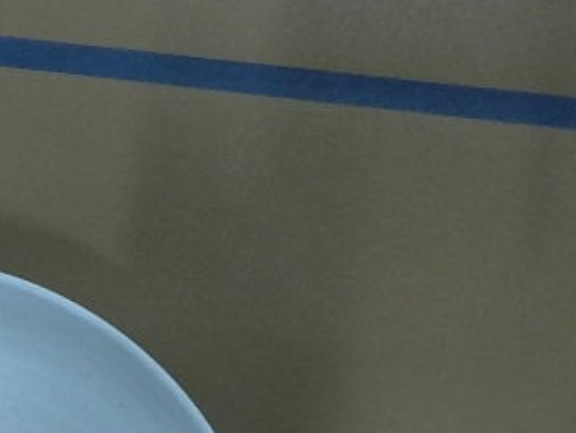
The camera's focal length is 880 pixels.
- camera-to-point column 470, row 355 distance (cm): 28.0
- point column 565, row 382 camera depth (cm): 27.8
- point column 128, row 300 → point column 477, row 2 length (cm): 14.7
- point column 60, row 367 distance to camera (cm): 27.8
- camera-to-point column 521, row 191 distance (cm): 28.2
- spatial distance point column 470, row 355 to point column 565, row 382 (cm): 3.1
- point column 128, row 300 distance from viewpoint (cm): 29.0
